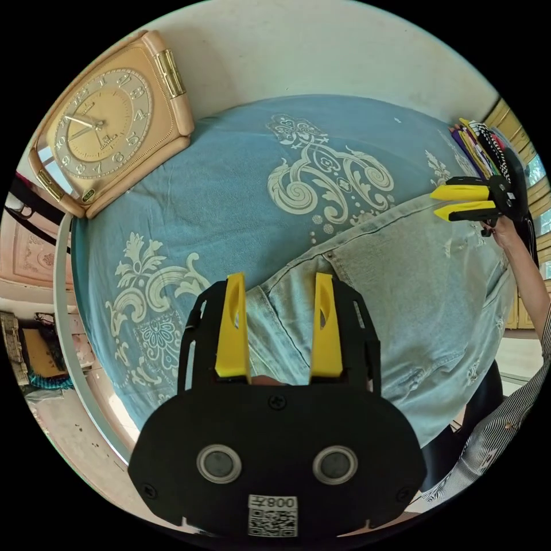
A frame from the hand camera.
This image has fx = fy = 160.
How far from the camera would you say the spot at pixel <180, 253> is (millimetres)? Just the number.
204
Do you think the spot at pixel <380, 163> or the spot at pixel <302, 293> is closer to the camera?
spot at pixel <302, 293>
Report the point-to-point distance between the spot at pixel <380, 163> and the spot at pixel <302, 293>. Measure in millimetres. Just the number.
287
